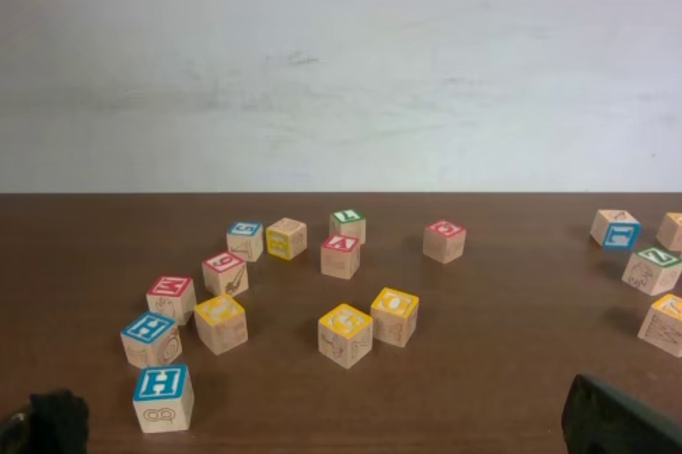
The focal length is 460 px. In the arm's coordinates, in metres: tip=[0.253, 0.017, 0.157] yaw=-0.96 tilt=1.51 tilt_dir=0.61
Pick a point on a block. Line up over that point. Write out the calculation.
Block: at (677, 320)
Going straight down, the gripper lands: below the image
Error right in the image ≈ 0.271 m
Error up in the image ≈ 0.202 m
Image right, in the arm's axes = (cos(yaw), sin(yaw)) = (cos(-0.96), sin(-0.96)) = (0.574, -0.819)
Image up, in the arm's axes = (-sin(yaw), cos(yaw)) = (0.819, 0.574)
Move = error right · image right + error up · image up = 0.271 · (0.574, -0.819) + 0.202 · (0.819, 0.574) = (0.321, -0.106) m
Goal = tip + move = (0.253, 0.017) + (0.321, -0.106) = (0.574, -0.089) m
Length of the move = √(0.321² + (-0.106)²) = 0.338 m
Lined up to begin with (within 0.02 m)? 0.338 ≥ 0.02, so no
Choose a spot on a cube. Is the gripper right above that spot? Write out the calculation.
Cube: at (163, 395)
Going straight down, the gripper lands: below the image
Error right in the image ≈ -0.092 m
Error up in the image ≈ 0.129 m
Image right, in the arm's axes = (cos(yaw), sin(yaw)) = (cos(-0.96), sin(-0.96)) = (0.574, -0.819)
Image up, in the arm's axes = (-sin(yaw), cos(yaw)) = (0.819, 0.574)
Move = error right · image right + error up · image up = -0.092 · (0.574, -0.819) + 0.129 · (0.819, 0.574) = (0.053, 0.149) m
Goal = tip + move = (0.253, 0.017) + (0.053, 0.149) = (0.306, 0.166) m
Length of the move = √(0.053² + 0.149²) = 0.158 m
Lined up (within 0.02 m)? 0.158 ≥ 0.02, so no
